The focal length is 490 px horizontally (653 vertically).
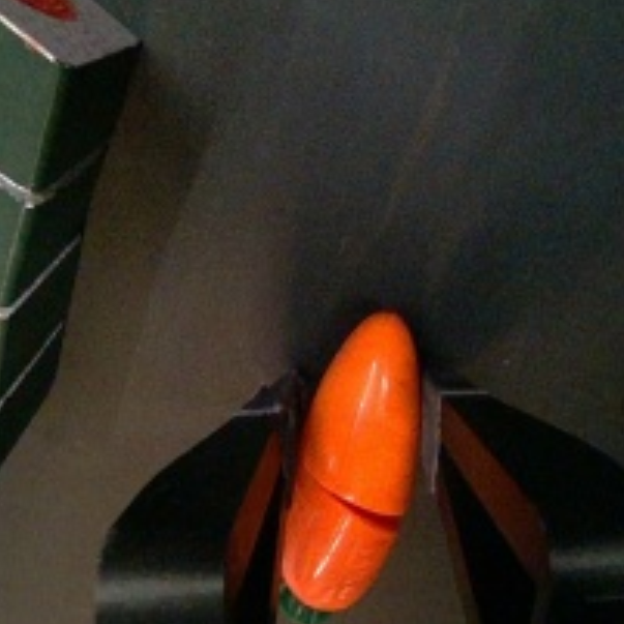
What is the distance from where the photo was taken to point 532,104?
0.110 m

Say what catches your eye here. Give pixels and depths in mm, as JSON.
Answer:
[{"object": "table", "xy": [523, 156], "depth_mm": 114}, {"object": "green box", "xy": [13, 187], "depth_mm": 88}, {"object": "carrot", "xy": [352, 461], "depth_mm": 120}]

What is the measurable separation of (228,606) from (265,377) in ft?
0.236

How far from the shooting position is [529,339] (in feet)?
0.426

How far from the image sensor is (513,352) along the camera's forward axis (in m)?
0.131

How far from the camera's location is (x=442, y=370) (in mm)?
130

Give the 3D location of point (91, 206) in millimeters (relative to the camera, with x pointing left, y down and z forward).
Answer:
(57, -20, 128)

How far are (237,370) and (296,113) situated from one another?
0.056m

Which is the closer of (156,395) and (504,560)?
(504,560)

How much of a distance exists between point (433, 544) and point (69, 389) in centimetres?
11.9

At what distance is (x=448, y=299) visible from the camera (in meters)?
0.128

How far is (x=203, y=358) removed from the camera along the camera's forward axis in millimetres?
140

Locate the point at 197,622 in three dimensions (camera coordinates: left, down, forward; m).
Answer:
(0.017, 0.034, 0.070)

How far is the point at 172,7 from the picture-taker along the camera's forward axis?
0.111 m

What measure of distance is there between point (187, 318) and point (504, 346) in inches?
3.43

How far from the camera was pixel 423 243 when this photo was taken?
0.405 ft
